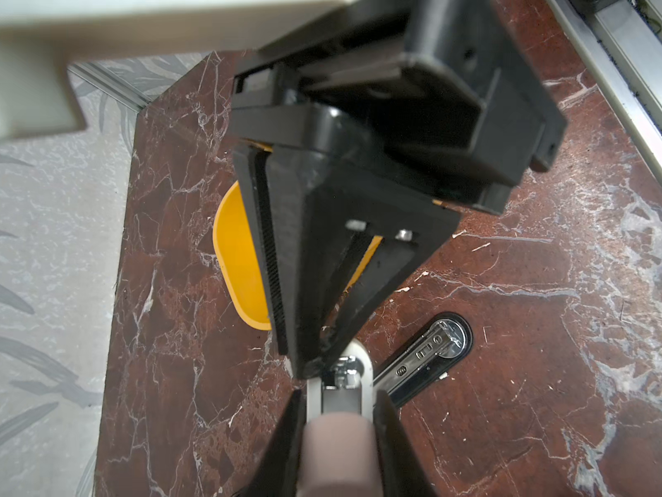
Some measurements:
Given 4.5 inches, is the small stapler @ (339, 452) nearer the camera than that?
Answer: yes
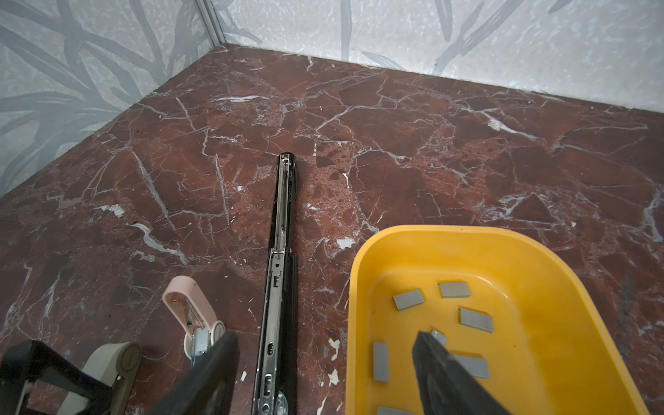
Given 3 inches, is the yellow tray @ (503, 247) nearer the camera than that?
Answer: no
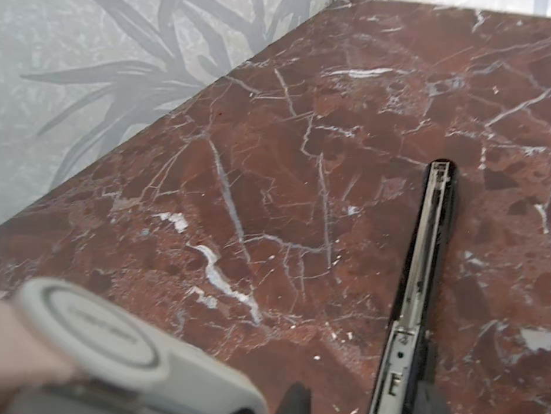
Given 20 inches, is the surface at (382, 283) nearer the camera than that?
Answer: yes
